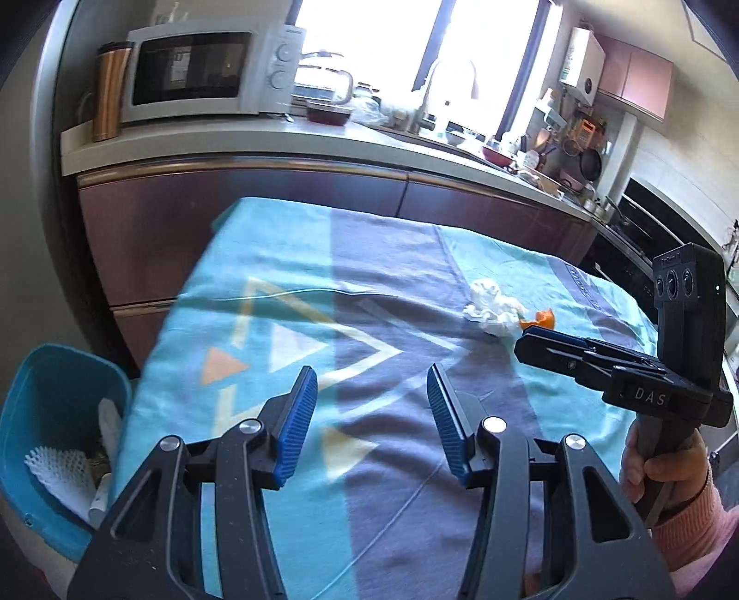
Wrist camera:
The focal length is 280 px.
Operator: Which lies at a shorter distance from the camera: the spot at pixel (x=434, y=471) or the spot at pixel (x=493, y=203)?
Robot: the spot at pixel (x=434, y=471)
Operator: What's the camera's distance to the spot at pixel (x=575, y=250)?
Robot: 1.378 m
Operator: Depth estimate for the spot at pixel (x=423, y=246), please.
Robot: 0.376 m
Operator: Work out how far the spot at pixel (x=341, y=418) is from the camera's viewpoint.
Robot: 0.163 m
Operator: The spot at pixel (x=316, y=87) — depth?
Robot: 0.719 m
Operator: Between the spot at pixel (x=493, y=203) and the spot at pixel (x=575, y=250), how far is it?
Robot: 1.029 m
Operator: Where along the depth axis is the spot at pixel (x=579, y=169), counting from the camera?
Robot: 1.493 m
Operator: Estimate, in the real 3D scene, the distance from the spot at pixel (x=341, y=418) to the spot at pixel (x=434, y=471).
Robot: 0.068 m
